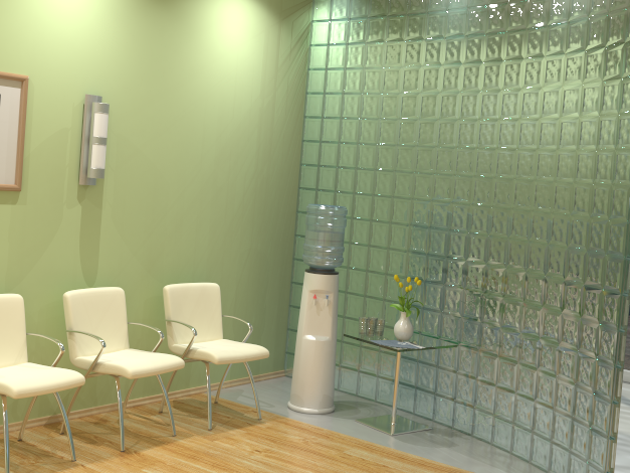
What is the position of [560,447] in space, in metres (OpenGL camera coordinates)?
(1.48, -1.27, -5.41)

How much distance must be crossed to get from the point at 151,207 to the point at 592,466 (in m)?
3.33

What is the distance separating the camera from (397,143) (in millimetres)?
6824

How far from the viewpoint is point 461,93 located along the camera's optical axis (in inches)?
250

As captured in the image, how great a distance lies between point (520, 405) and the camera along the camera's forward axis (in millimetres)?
5799

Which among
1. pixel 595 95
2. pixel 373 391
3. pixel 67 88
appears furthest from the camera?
pixel 373 391

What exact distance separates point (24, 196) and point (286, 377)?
2.97 meters

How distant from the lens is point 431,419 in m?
6.54

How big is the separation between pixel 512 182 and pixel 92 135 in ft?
9.06

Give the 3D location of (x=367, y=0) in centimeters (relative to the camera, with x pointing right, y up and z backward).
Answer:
(42, 188, -704)

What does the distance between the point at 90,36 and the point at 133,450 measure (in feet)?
8.53

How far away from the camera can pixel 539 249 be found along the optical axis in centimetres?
569

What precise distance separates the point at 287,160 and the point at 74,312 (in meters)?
2.45

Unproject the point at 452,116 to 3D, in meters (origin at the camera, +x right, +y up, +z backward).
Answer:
(1.00, 0.87, -6.42)

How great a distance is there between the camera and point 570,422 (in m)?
5.32

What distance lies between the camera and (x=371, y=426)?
6.25m

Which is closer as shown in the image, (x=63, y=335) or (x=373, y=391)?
(x=63, y=335)

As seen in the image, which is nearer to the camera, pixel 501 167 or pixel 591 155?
pixel 591 155

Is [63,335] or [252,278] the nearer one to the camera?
[63,335]

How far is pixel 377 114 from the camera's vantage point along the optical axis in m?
6.97

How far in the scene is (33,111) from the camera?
17.9ft

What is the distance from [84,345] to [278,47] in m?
2.90

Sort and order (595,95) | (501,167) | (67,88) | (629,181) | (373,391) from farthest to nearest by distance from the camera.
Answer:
1. (373,391)
2. (501,167)
3. (67,88)
4. (595,95)
5. (629,181)
